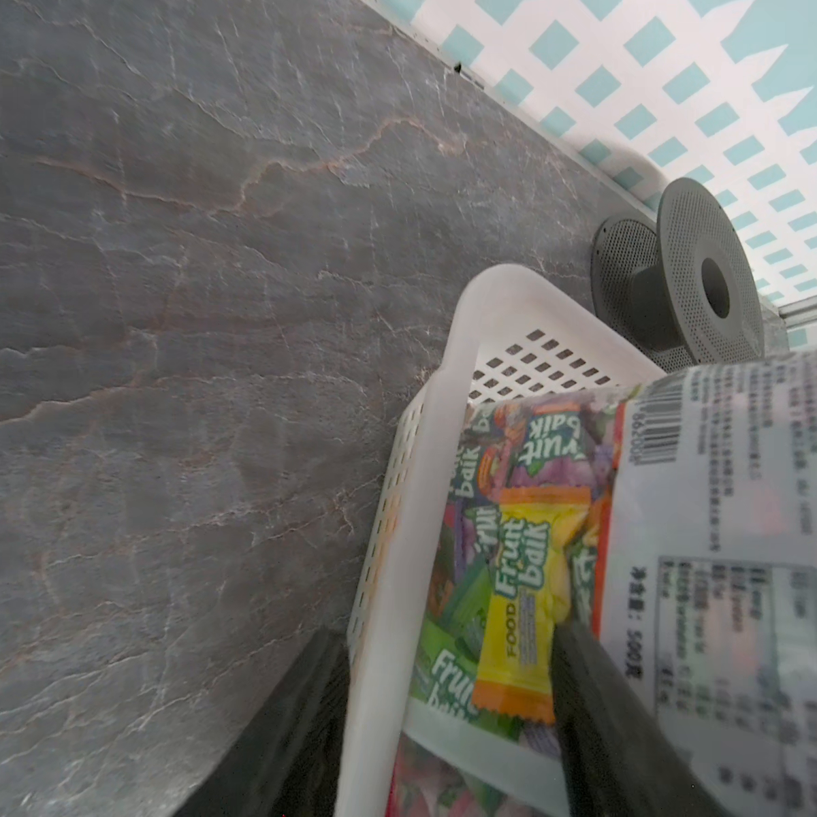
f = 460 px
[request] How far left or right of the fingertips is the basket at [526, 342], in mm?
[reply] right 39 mm
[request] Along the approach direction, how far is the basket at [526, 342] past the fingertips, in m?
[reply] approx. 0.140 m
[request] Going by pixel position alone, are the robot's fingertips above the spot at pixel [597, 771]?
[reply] yes
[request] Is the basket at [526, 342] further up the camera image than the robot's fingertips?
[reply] yes
